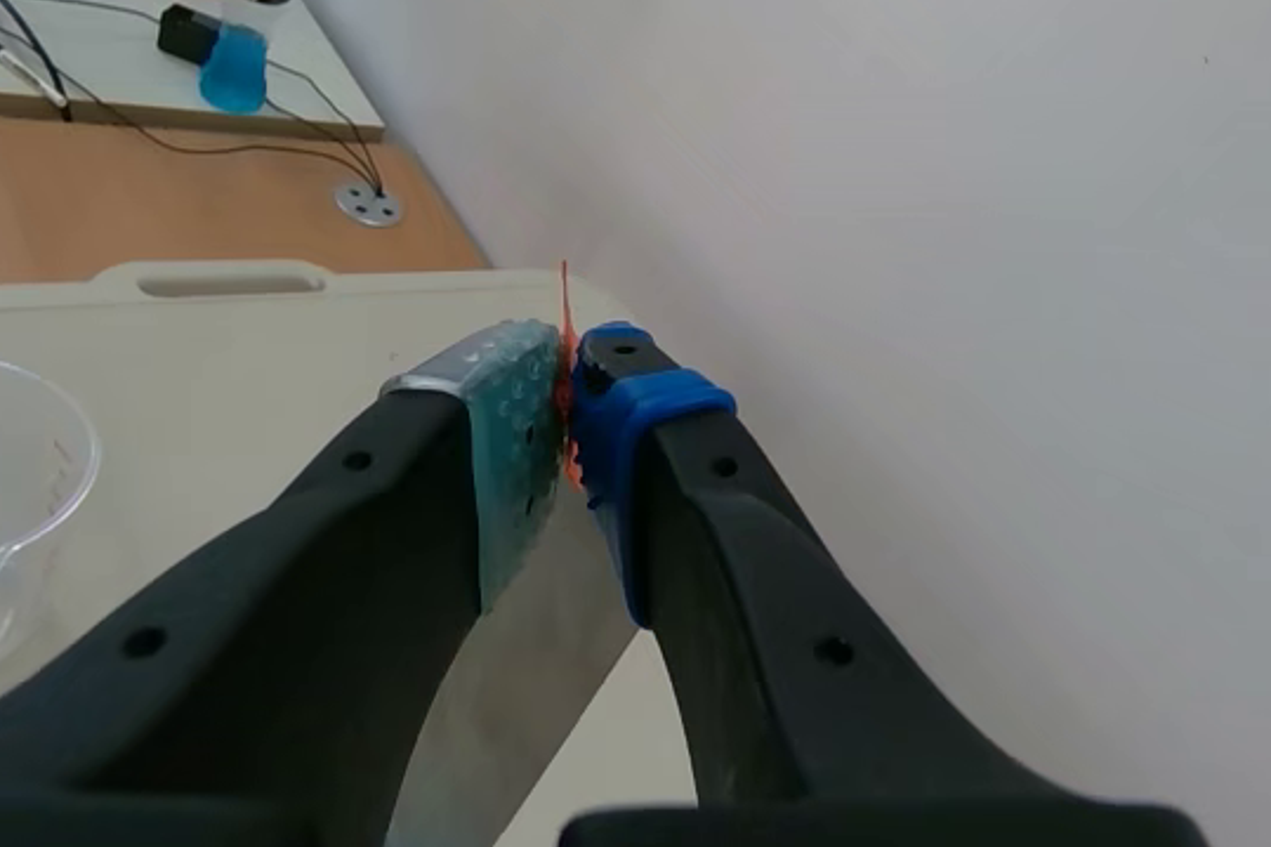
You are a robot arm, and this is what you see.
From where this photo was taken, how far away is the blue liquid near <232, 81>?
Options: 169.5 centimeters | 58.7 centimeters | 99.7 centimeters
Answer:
99.7 centimeters
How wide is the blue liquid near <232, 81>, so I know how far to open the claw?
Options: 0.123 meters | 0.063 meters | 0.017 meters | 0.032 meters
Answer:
0.063 meters
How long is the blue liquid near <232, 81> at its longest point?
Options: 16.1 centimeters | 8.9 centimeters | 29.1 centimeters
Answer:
8.9 centimeters
